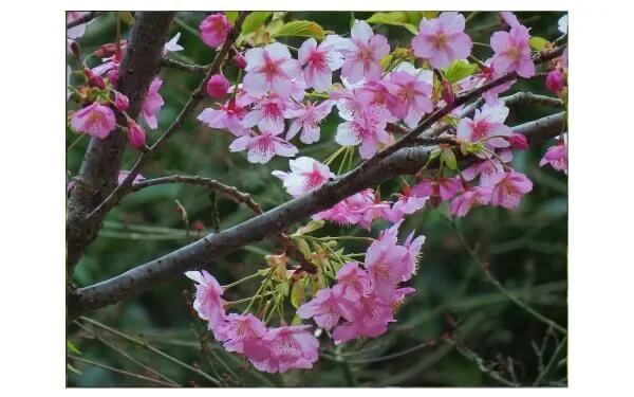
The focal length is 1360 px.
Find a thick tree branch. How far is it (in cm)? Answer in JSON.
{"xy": [271, 222], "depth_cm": 74.8}
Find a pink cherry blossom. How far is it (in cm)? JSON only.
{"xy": [263, 146], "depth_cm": 76.3}
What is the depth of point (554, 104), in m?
0.765
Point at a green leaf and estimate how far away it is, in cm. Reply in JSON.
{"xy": [300, 30], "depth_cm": 73.1}
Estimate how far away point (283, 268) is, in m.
0.750
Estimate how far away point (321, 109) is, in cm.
74.8
